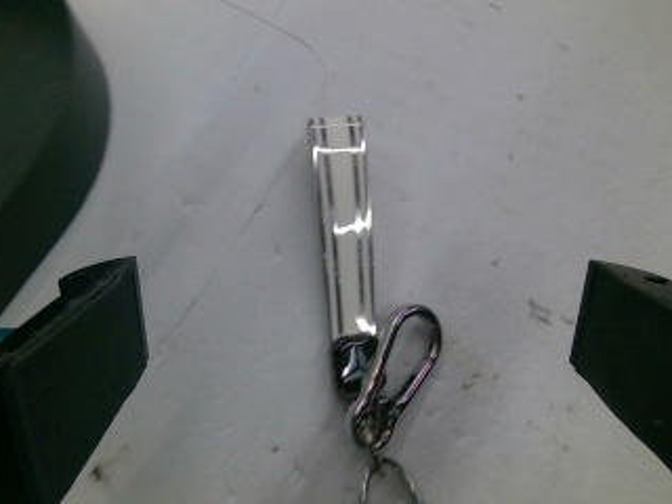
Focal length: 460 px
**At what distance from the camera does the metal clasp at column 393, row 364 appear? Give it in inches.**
The camera is separated from the metal clasp at column 393, row 364 by 5.7 in.

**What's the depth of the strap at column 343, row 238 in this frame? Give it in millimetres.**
Seen from the camera, the strap at column 343, row 238 lies at a depth of 152 mm.

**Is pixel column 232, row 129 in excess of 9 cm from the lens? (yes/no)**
yes

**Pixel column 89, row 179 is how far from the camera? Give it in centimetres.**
Measured from the camera, pixel column 89, row 179 is 15.4 cm away.

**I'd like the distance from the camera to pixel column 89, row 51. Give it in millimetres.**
Pixel column 89, row 51 is at a depth of 165 mm.

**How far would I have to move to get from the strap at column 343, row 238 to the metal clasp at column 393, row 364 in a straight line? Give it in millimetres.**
The 3D distance between the strap at column 343, row 238 and the metal clasp at column 393, row 364 comes to 44 mm.

